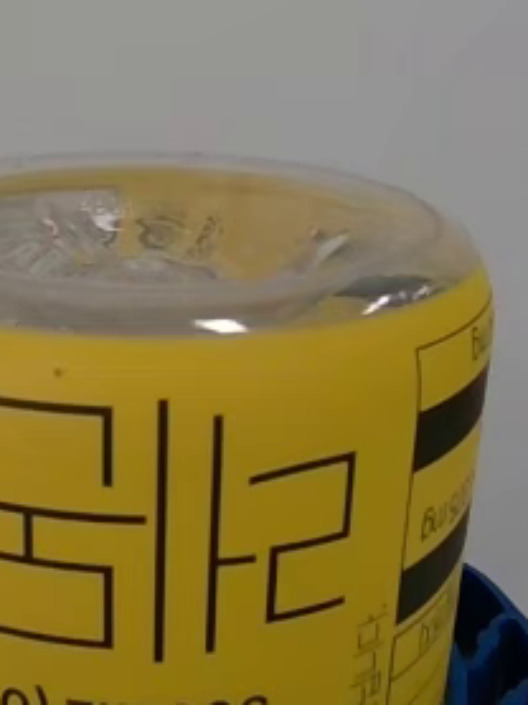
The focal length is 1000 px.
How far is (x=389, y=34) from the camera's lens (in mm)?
334

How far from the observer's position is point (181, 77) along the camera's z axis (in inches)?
12.03

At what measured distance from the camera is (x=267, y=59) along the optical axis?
12.48 inches

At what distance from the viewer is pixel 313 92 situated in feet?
1.07

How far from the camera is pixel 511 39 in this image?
1.163 feet
